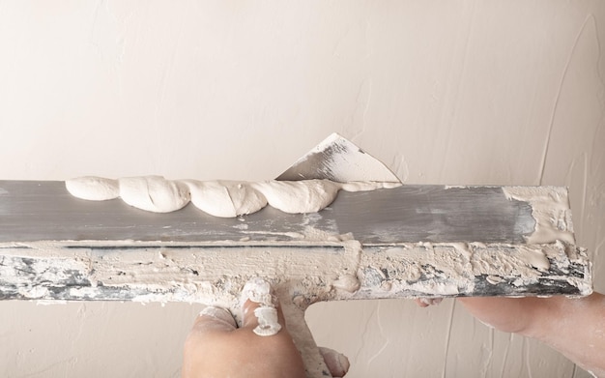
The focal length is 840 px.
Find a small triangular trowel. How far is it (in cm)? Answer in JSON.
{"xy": [338, 163], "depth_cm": 61.8}
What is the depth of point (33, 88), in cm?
73.4
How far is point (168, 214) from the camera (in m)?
0.56
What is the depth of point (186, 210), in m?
0.56
